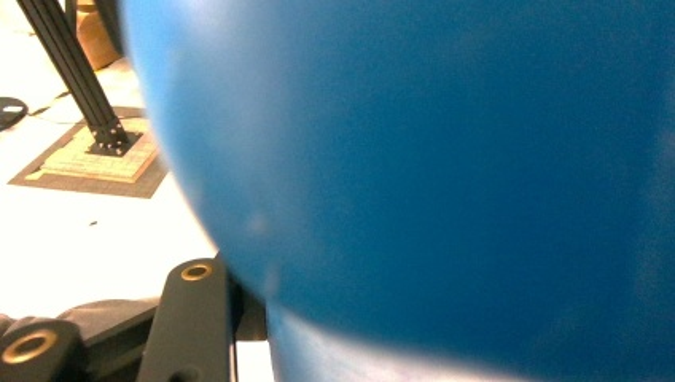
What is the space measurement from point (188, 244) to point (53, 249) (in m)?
0.466

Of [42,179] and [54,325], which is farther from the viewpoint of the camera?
[42,179]

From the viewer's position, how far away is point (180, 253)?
1225mm

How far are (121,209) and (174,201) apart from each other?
19.7 centimetres

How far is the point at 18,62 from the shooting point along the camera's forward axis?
228.8 cm

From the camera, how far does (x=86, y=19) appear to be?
244.8 centimetres

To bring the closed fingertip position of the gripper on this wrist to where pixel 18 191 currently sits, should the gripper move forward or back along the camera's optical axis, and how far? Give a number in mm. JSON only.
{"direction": "forward", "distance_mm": 1305}

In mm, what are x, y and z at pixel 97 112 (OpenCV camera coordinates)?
(-1149, -376, 1650)

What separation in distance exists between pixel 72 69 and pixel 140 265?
1.022m

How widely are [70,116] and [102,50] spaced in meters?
0.943

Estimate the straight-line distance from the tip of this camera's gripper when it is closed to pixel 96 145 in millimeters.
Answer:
1960

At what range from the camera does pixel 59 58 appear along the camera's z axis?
1.515 metres

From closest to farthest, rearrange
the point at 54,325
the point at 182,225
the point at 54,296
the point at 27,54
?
1. the point at 54,325
2. the point at 54,296
3. the point at 182,225
4. the point at 27,54

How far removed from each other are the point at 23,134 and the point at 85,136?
0.308m

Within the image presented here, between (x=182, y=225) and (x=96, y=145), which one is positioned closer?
(x=182, y=225)

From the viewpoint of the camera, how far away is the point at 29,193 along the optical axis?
4.637 ft

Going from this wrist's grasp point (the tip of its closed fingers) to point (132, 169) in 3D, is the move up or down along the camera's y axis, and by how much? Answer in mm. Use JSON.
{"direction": "up", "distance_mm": 101}

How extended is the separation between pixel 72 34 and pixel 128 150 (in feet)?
1.793

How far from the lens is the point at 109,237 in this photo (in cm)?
126.0

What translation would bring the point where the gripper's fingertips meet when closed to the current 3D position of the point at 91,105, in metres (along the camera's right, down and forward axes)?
(-1.175, -0.409, 1.518)

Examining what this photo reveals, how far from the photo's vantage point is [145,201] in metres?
1.404

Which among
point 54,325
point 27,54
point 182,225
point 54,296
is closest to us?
point 54,325

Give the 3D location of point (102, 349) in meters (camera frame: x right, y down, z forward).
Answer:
(-0.046, 0.031, 0.068)

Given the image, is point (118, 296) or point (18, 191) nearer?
point (118, 296)

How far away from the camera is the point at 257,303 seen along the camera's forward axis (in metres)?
0.087

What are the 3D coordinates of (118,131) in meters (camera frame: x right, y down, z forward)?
(-1.070, -0.290, 1.685)

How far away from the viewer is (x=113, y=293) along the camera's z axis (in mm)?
1098
